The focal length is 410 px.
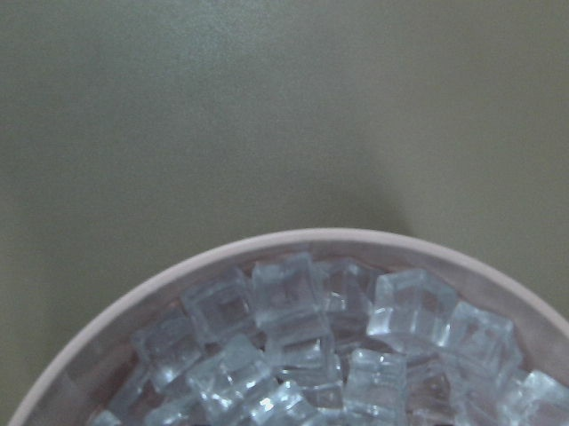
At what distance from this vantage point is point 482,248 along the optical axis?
220 mm

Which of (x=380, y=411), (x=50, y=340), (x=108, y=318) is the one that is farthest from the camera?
(x=50, y=340)

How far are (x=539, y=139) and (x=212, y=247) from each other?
186 millimetres

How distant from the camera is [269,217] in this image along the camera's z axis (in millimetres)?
215

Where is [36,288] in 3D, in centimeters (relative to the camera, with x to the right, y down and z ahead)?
(-12.6, 3.9, 20.8)

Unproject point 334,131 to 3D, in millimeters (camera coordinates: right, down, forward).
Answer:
(26, -43, 218)

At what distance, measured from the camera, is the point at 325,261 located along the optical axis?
0.461 ft

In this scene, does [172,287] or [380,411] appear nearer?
[172,287]

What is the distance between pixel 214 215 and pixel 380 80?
0.114 metres

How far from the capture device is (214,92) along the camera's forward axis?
0.216 metres

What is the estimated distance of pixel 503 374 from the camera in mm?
144

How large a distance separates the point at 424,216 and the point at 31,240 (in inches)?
8.03

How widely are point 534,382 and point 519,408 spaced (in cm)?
1.2

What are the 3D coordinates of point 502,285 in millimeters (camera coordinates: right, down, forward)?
(63, 21, 119)

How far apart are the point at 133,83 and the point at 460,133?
6.90 inches

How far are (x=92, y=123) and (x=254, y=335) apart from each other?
0.469 ft

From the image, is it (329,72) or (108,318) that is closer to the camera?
(108,318)

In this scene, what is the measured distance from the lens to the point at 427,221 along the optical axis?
21.9 cm

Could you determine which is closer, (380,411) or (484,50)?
(380,411)

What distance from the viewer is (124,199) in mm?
212

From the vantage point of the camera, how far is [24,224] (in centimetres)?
20.9

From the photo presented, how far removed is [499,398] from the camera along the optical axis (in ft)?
0.481

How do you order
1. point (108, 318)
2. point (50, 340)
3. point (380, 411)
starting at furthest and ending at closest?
1. point (50, 340)
2. point (380, 411)
3. point (108, 318)
